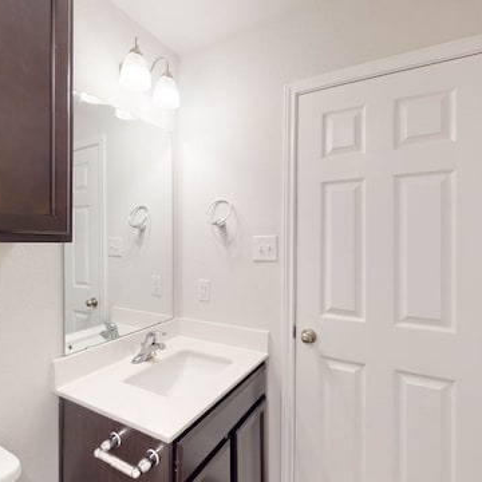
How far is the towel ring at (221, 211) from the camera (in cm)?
167.1
